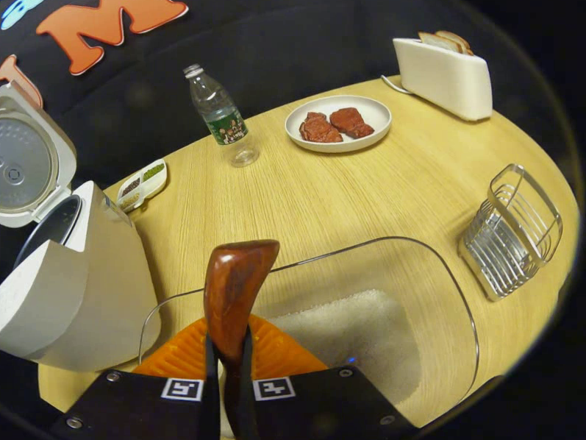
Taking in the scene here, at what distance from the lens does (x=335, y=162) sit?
35.7 centimetres

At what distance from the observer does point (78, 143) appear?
0.420 metres

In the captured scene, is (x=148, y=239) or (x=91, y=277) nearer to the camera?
(x=91, y=277)

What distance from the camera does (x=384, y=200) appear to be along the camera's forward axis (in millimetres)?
287

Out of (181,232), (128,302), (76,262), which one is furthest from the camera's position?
(181,232)

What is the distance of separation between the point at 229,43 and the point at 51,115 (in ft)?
1.768

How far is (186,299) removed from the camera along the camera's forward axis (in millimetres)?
259

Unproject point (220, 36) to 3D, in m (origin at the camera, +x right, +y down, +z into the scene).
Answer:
(-0.124, -0.482, 0.364)

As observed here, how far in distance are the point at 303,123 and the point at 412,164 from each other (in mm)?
227

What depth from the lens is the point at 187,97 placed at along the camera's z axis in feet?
1.553

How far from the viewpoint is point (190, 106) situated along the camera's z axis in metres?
0.497

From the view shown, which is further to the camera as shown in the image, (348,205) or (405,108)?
(405,108)

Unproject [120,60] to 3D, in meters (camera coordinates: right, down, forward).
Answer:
(-0.367, -0.439, 0.314)

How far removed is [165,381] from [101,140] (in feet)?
2.337

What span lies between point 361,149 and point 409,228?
6.97 inches

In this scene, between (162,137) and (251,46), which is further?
(162,137)

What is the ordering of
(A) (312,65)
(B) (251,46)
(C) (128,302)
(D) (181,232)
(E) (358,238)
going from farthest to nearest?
(A) (312,65)
(B) (251,46)
(D) (181,232)
(E) (358,238)
(C) (128,302)

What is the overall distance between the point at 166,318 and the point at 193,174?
1.103 ft

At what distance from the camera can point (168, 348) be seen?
86mm

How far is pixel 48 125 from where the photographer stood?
0.155 meters

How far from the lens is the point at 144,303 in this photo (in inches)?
7.40

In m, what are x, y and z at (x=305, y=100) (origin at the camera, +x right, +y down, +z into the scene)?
(0.053, -0.347, 0.543)

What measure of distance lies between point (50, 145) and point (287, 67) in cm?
55.6
